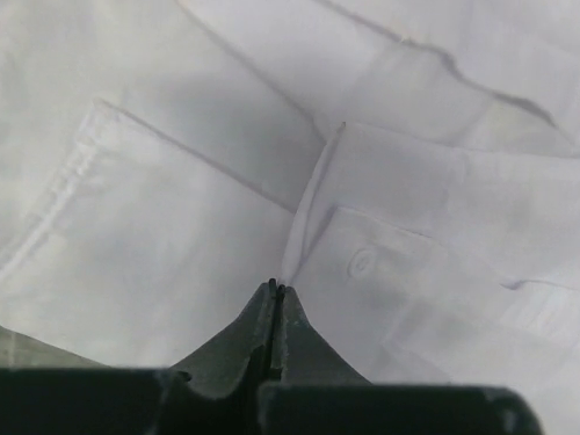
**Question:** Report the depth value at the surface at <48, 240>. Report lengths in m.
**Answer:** Roughly 0.154 meters

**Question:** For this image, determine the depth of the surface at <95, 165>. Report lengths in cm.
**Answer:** Roughly 15.0 centimeters

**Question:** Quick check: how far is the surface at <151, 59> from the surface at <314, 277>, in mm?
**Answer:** Roughly 96 millimeters

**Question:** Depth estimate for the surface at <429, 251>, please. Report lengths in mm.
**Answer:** Roughly 178 millimeters

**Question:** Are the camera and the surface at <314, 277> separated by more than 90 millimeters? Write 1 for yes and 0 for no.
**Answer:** 1

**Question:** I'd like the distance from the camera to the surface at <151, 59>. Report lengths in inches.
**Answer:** Roughly 5.8 inches

